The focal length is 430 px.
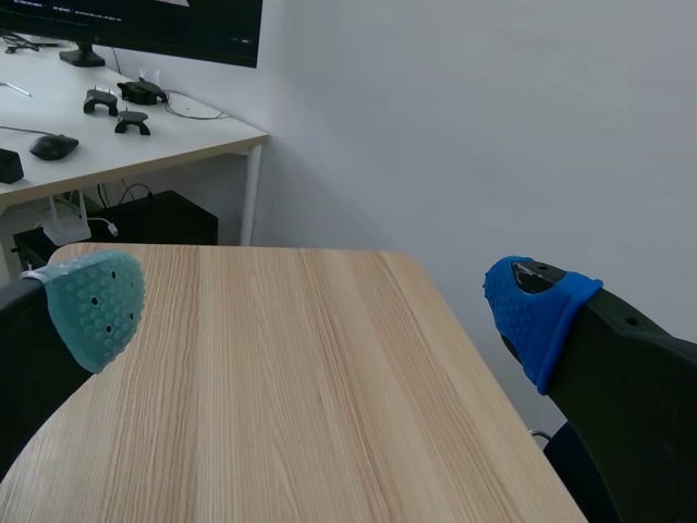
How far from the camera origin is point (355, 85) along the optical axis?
39.75 inches

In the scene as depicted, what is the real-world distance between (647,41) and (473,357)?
58.3 centimetres

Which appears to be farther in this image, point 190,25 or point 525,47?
point 190,25

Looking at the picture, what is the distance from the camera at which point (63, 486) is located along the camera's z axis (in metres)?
0.377

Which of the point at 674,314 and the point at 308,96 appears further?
the point at 308,96

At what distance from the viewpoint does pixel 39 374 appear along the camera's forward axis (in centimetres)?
8.1

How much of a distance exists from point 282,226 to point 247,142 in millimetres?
282

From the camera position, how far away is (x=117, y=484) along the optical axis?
0.388m

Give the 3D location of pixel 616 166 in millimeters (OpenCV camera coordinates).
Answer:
(477, -170, 769)

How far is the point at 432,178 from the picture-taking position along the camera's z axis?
98.4 cm

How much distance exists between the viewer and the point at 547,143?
82.1cm

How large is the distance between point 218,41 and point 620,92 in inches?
36.48

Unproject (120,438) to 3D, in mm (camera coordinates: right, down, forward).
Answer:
(-236, 180, 422)

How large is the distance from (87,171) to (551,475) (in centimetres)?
94.4

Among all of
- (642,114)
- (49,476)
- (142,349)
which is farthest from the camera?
(642,114)

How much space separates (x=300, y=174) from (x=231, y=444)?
0.889 meters

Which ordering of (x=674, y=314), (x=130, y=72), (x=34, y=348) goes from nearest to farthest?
(x=34, y=348) < (x=674, y=314) < (x=130, y=72)

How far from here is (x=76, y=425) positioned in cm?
42.3

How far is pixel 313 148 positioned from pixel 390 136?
0.247 meters

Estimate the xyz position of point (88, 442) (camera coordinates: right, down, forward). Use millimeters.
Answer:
(-262, 180, 413)

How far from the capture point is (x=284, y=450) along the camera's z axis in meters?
0.450

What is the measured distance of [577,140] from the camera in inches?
31.07
